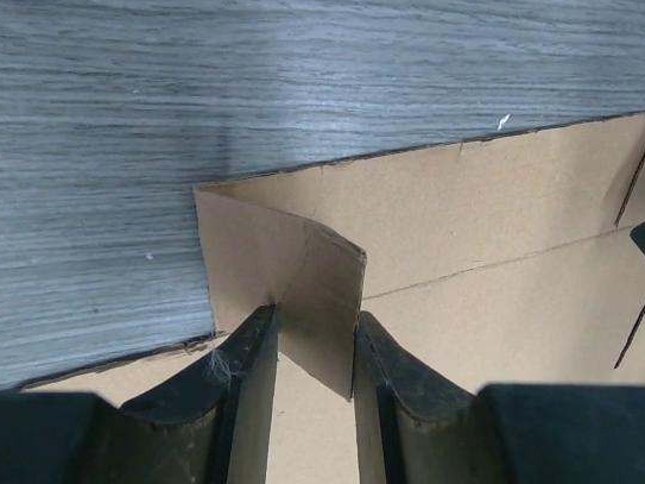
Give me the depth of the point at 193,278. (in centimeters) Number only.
15.3
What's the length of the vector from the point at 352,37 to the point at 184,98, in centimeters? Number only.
5.0
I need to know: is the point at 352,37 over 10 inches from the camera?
No.
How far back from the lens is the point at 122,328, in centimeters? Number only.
15.2
